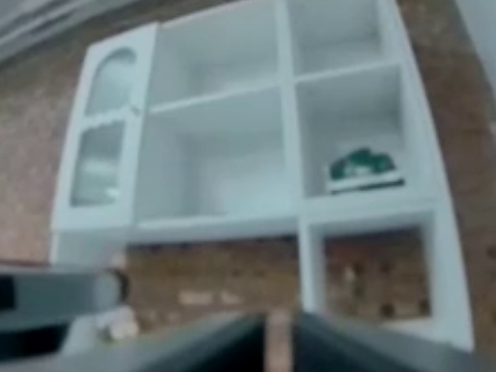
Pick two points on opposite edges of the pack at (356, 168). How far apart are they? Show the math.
Actual span ≈ 14.4 cm
Opposite edges: (329, 171), (397, 165)
Apparent span = sqrt((397 - 329)^2 + (171 - 165)^2) = 68 px
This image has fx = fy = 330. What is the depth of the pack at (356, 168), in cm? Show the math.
Distance from the camera = focal length * actual span / apparent span = 330 * 14.4 / 68 = 69.9 cm
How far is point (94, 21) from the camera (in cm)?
172.7
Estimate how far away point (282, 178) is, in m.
0.963
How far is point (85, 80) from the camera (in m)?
1.020
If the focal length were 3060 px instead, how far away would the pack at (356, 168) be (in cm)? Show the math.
Distance from the camera = focal length * actual span / apparent span = 3060 * 14.4 / 68 = 648.0 cm
